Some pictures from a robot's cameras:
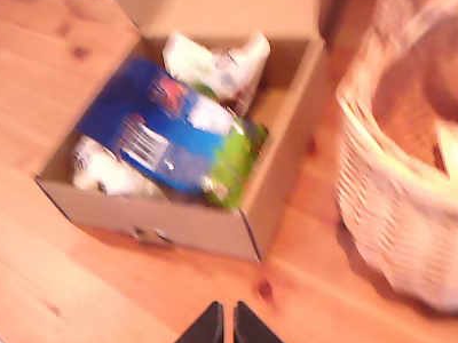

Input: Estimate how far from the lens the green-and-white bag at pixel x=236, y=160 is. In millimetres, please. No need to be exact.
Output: 433mm
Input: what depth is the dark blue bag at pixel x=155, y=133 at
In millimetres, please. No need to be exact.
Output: 438mm
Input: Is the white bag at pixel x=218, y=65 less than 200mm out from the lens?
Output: no
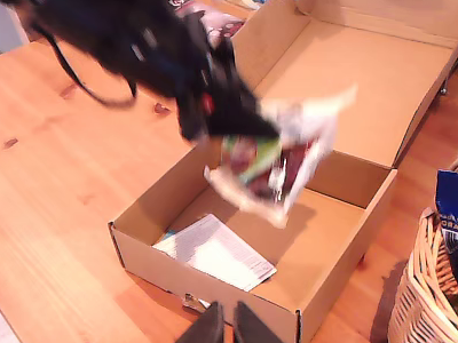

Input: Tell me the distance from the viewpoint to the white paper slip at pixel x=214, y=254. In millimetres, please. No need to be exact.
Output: 513mm
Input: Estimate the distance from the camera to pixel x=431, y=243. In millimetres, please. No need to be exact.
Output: 357mm
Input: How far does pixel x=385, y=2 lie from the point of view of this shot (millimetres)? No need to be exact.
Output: 642mm
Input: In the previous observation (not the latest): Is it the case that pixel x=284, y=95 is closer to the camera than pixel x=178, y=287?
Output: no
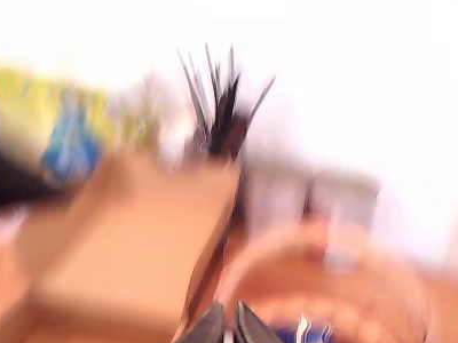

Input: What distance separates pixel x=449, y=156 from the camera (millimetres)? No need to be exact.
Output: 733mm
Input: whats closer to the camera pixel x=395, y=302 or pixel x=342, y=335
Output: pixel x=342, y=335
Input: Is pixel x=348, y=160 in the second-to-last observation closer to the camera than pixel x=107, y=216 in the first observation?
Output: no
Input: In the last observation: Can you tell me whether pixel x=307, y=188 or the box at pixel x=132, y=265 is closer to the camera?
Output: the box at pixel x=132, y=265
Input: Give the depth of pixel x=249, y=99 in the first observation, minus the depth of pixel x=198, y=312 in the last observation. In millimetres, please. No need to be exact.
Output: -181mm
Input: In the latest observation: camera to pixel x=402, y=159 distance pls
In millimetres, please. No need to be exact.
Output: 765mm
